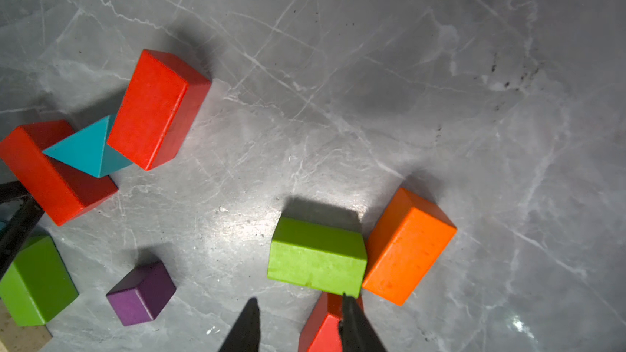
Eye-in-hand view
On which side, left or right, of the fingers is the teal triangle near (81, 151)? left
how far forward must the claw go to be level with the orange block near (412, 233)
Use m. 0.053
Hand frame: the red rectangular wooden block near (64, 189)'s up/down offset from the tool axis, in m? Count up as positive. +0.004
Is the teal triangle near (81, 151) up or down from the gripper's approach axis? up
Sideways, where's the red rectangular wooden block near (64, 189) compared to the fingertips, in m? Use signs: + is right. -0.150
